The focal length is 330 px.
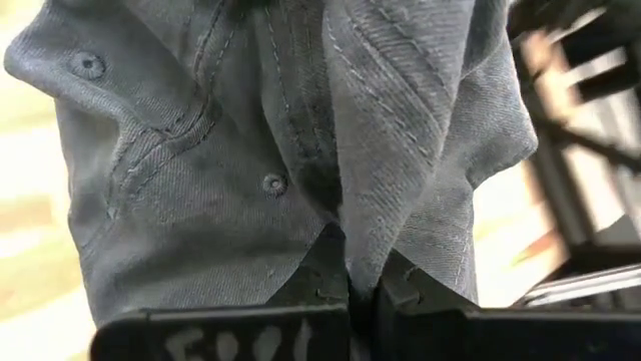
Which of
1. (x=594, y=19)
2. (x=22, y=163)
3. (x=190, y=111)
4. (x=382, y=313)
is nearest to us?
(x=382, y=313)

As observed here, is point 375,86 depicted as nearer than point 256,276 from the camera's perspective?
Yes

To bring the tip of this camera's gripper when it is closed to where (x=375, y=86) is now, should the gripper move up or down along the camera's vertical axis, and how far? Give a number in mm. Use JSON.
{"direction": "up", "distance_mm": 40}

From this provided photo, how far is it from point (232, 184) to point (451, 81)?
0.245 feet

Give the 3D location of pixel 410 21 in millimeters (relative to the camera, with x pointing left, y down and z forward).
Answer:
(-19, -35, 70)

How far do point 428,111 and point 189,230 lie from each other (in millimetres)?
83

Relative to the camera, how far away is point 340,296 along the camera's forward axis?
62mm

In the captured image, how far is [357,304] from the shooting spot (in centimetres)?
7.9

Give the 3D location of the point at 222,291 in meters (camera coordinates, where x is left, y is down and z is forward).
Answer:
(0.035, 0.037, 0.111)

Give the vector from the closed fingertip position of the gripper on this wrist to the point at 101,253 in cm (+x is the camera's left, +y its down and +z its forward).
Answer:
(9.0, 0.6, 0.6)

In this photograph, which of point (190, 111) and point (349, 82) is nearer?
point (349, 82)

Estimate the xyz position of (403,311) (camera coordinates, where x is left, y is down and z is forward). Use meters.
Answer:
(-0.014, 0.023, 0.058)

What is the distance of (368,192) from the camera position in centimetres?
7.5

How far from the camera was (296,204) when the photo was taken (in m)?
0.112

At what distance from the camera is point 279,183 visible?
0.366ft

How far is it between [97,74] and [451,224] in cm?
12.8

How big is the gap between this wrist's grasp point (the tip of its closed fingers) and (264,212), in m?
0.032

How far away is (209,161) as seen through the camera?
0.110 m

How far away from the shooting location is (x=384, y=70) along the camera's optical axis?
71 millimetres

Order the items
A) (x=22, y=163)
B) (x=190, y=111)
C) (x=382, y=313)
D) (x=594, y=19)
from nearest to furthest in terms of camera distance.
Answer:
(x=382, y=313), (x=190, y=111), (x=22, y=163), (x=594, y=19)

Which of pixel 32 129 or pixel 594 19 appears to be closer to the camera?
pixel 32 129

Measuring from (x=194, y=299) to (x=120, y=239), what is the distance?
0.034m

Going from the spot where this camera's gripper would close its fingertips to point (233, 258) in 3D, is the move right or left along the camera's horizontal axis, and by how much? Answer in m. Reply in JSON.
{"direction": "left", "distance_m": 0.041}

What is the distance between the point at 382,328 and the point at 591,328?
4.3 cm

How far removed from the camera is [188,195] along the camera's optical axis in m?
0.108

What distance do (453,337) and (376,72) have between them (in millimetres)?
54

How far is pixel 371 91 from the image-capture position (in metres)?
0.072
